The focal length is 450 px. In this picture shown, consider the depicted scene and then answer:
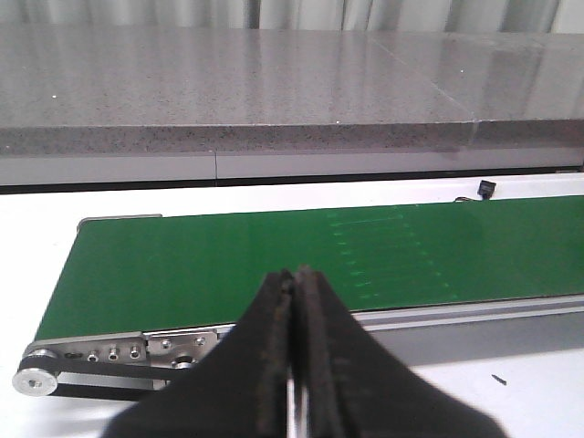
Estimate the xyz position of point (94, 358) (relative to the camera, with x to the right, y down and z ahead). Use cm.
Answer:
(-14.1, 11.3, 32.1)

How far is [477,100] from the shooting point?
0.728 meters

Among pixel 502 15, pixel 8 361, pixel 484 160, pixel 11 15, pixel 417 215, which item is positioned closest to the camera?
pixel 8 361

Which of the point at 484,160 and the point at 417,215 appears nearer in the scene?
the point at 417,215

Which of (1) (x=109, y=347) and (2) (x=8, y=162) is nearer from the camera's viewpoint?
(1) (x=109, y=347)

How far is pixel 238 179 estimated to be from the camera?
0.658 m

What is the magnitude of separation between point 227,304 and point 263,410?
1.011ft

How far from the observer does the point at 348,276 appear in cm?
39.2

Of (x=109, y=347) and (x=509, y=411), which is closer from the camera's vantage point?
(x=109, y=347)

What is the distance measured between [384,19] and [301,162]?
0.733m

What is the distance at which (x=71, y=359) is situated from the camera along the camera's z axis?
0.310m

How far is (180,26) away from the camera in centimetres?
111.4

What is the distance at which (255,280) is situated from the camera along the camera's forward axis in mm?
382

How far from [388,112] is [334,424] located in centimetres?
64.2

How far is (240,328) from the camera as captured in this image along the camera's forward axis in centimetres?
8.5

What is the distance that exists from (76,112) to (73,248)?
0.882 ft

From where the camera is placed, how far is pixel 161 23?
3.609 feet

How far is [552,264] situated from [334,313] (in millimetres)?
403

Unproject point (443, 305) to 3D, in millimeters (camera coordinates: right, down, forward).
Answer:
(124, 87, 367)

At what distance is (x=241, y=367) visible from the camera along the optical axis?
2.76 inches

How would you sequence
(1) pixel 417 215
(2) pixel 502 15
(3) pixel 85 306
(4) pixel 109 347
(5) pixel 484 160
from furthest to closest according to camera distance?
(2) pixel 502 15 → (5) pixel 484 160 → (1) pixel 417 215 → (3) pixel 85 306 → (4) pixel 109 347

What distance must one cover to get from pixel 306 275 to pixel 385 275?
299mm

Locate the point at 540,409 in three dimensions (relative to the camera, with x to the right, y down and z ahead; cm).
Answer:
(20.3, 17.2, 36.9)
